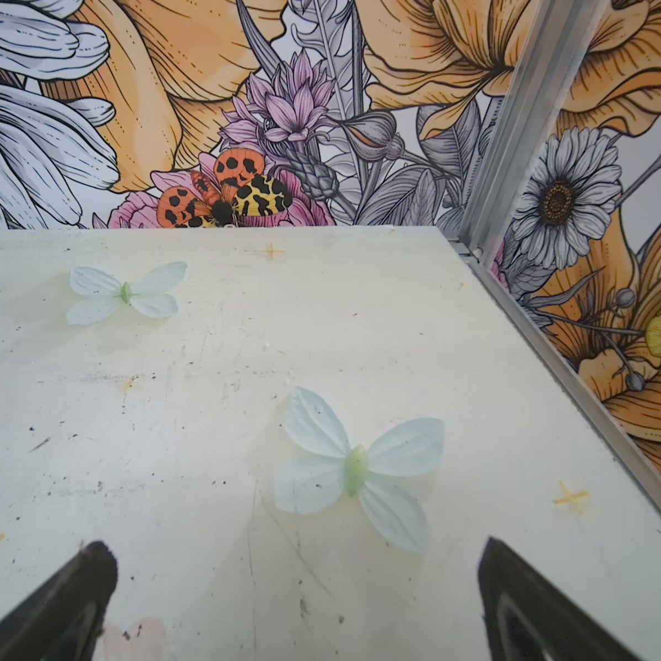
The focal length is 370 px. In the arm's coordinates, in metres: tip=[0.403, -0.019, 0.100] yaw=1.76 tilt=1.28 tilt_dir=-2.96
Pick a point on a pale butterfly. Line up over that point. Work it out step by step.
Pale butterfly: pixel (313, 480)
Spot straight below the gripper: (283, 643)
Gap right in the picture ≈ 0.016 m
Gap up in the picture ≈ 0.070 m
Picture right, in the arm's axes = (cos(yaw), sin(yaw)) = (cos(1.76), sin(1.76)) = (-0.188, 0.982)
Picture up, in the arm's axes = (-sin(yaw), cos(yaw)) = (-0.982, -0.188)
Move = gap right × picture right + gap up × picture up = 0.016 × (-0.188, 0.982) + 0.070 × (-0.982, -0.188) = (-0.072, 0.003) m
Target = tip + move = (0.403, -0.019) + (-0.072, 0.003) = (0.331, -0.016) m
Distance to move = √((-0.072)² + 0.003²) = 0.072 m
Lined up before the move (within 0.02 m)? 0.072 ≥ 0.02, so no
